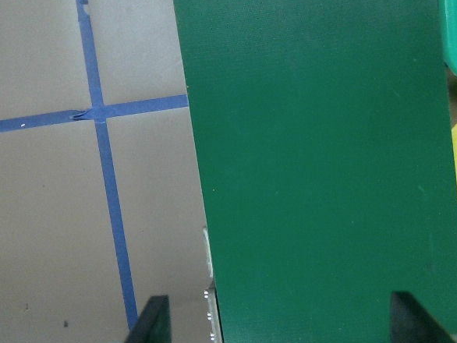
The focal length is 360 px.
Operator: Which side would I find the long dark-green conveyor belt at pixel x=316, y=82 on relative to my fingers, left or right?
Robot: Right.
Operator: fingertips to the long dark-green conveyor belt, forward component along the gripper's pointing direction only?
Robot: Approx. 0.063m.
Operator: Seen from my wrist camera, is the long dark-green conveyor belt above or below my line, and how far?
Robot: Up by 0.103m.
